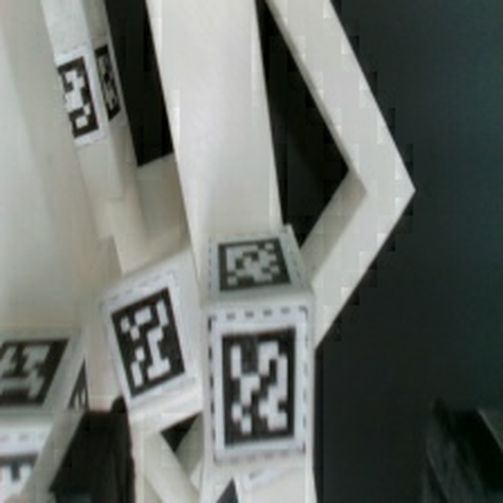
The estimated width of the tagged cube at 259,306 is 2.5 centimeters.
